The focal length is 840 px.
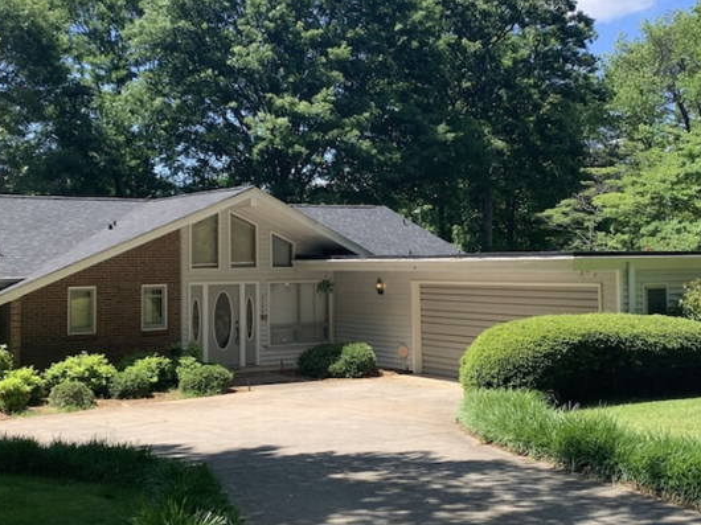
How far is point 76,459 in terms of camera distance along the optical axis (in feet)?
31.9

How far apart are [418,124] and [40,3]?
54.0ft

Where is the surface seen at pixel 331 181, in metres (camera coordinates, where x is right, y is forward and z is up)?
(-0.88, 37.54, 3.64)

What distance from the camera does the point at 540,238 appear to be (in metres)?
43.9

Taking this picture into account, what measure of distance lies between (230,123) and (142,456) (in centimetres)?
2783

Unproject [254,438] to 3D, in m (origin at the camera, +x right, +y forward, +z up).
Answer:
(-1.47, 12.89, -2.66)

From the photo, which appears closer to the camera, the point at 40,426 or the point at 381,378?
the point at 40,426

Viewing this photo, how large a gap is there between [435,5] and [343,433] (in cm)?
2949

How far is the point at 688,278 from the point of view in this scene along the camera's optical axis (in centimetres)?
1698

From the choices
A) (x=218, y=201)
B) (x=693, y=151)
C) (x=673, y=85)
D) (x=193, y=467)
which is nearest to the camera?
(x=193, y=467)

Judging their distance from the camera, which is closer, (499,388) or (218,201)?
(499,388)

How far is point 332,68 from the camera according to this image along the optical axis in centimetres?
3558

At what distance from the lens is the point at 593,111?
4065 centimetres

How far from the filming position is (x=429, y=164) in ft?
121

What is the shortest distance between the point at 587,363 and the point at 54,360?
11.8 metres

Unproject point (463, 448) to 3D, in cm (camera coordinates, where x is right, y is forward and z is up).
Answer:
(153, 1166, -253)

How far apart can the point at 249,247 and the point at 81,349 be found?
17.0ft

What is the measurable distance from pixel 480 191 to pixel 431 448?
1229 inches

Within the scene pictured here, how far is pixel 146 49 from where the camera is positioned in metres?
36.1

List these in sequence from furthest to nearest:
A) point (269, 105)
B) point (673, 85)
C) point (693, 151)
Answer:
1. point (673, 85)
2. point (269, 105)
3. point (693, 151)

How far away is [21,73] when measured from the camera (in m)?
33.4

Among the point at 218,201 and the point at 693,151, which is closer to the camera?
the point at 218,201

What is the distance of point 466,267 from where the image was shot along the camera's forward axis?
18846mm
